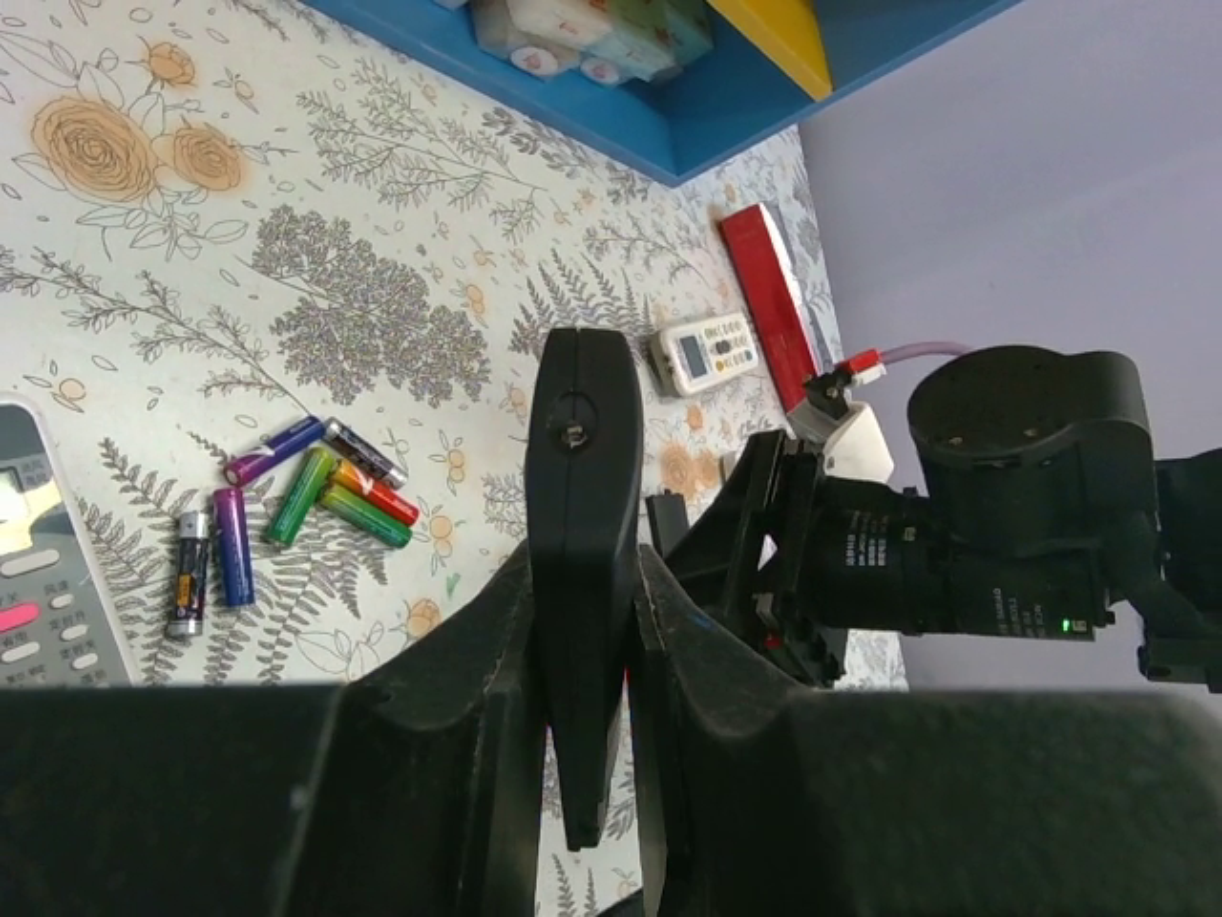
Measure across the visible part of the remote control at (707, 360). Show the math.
Actual size ≈ 4.8 cm
Edges: (694, 321), (715, 384)
Apparent size = √((715 − 694)² + (384 − 321)²) = 66 px
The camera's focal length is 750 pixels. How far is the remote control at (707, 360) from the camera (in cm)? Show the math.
Depth = focal length × actual size ÷ apparent size = 750 × 4.8 ÷ 66 = 54.5 cm
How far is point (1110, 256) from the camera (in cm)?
71.9
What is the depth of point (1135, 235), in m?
0.707
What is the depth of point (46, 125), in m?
0.259
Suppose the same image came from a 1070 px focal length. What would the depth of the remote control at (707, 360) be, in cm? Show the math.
Depth = focal length × actual size ÷ apparent size = 1070 × 4.8 ÷ 66 = 77.8 cm
